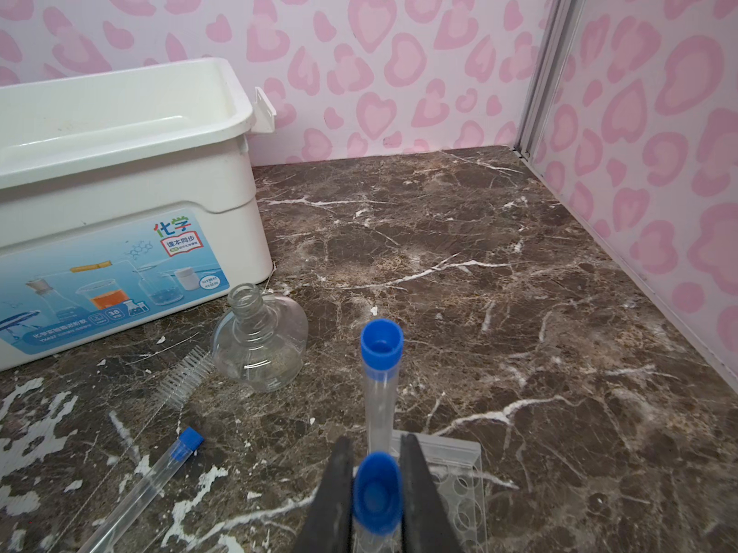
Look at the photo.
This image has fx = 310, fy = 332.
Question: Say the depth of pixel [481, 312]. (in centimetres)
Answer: 32.3 cm.

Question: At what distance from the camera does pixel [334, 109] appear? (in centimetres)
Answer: 55.2 cm.

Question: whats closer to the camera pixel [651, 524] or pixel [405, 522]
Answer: Pixel [405, 522].

